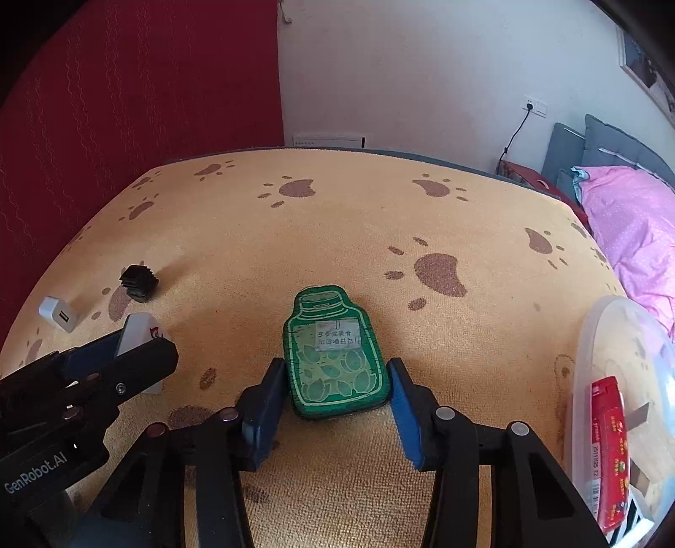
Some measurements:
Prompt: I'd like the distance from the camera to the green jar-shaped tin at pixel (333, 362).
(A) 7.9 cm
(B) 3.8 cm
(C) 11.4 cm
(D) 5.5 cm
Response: C

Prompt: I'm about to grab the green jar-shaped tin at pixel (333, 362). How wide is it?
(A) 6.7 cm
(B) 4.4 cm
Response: B

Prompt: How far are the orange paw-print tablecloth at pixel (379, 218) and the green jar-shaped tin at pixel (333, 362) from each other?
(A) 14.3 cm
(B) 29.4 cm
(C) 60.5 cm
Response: A

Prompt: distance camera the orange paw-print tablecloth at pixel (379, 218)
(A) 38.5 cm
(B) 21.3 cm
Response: B

